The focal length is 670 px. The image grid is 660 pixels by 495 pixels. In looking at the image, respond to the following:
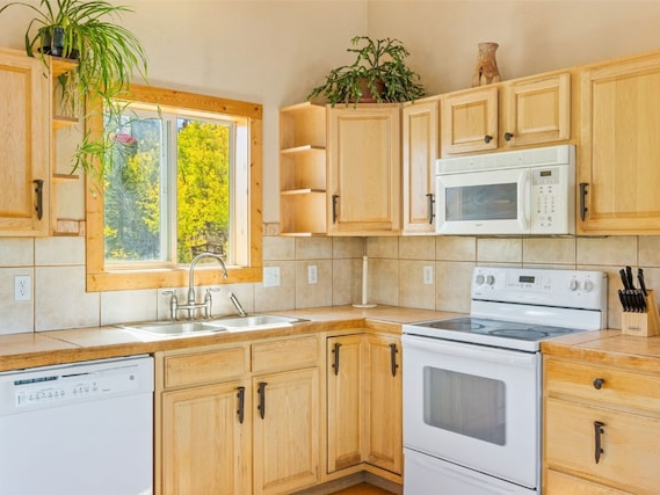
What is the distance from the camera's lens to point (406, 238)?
4.07 metres

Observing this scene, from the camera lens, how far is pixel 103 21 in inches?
126

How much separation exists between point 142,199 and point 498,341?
193 cm

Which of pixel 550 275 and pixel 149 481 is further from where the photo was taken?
pixel 550 275

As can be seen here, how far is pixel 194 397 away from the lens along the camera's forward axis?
2877 millimetres

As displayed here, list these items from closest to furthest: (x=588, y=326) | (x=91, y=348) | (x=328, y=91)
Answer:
(x=91, y=348) → (x=588, y=326) → (x=328, y=91)

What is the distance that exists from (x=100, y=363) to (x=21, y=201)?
0.72m

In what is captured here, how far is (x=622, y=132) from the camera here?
2755 millimetres

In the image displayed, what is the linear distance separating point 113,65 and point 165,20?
1.43 ft

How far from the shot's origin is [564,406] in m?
2.68

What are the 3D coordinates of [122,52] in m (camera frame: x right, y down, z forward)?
(-1.01, -0.95, 3.26)

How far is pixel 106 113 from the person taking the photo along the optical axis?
324cm

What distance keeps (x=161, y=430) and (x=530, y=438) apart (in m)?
1.53

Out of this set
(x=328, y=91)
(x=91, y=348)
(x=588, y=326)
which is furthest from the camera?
(x=328, y=91)

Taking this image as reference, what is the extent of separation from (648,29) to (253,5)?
2066 millimetres

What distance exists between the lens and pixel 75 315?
10.3 ft

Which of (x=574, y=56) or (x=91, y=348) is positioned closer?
(x=91, y=348)

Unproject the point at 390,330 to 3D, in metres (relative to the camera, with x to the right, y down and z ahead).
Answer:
(0.31, 0.42, 3.40)

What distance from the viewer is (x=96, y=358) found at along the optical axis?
2604mm

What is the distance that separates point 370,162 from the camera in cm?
368

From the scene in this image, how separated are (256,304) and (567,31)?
218 centimetres

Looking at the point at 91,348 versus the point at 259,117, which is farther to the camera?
the point at 259,117

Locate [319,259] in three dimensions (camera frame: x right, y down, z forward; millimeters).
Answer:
(-64, 71, 4121)
